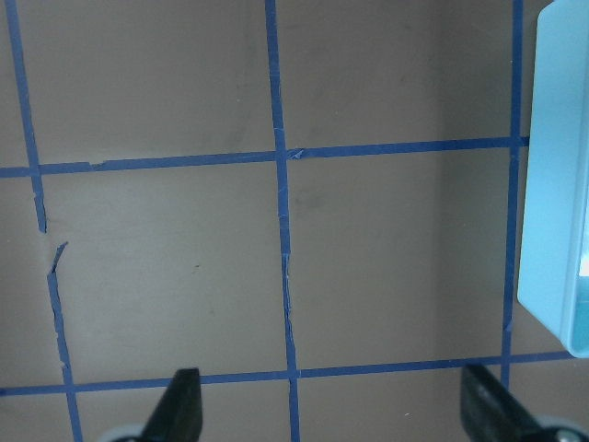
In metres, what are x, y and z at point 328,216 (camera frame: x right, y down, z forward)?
(0.033, -0.004, 0.446)

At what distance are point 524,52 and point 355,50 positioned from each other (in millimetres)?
166

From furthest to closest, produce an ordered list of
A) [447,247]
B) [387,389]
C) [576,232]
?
[387,389], [447,247], [576,232]

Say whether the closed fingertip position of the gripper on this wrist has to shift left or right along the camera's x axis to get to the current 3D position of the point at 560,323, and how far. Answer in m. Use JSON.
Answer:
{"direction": "right", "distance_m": 0.222}

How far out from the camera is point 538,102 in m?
0.415

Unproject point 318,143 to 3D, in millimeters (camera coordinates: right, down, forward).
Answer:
(23, -78, 431)

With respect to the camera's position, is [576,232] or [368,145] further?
[368,145]

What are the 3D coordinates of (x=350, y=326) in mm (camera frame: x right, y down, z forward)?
(59, 116, 470)

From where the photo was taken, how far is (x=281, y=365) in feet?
1.565

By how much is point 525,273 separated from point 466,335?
0.306 ft

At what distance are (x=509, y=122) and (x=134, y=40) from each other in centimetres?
37.8

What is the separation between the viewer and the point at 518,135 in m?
0.435

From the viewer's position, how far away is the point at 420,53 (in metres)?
0.417

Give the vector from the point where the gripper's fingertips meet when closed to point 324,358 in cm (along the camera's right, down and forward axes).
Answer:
(1.9, 9.6, 31.7)

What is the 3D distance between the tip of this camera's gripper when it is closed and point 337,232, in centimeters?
29.5

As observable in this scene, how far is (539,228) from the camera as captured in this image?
416 mm

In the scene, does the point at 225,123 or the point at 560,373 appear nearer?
the point at 225,123

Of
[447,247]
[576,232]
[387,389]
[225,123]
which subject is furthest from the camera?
[387,389]

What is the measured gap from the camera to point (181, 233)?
0.446m

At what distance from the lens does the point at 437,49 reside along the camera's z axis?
417mm

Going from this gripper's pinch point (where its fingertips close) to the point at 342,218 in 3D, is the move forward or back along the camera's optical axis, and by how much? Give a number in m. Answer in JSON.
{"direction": "forward", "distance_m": 0.287}

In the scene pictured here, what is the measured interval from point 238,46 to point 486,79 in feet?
0.805

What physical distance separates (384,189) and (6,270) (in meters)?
0.405

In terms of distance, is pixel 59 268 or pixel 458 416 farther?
pixel 458 416

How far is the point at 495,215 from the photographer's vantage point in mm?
450

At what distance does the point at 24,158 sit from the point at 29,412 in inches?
11.28

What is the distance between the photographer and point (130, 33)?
407mm
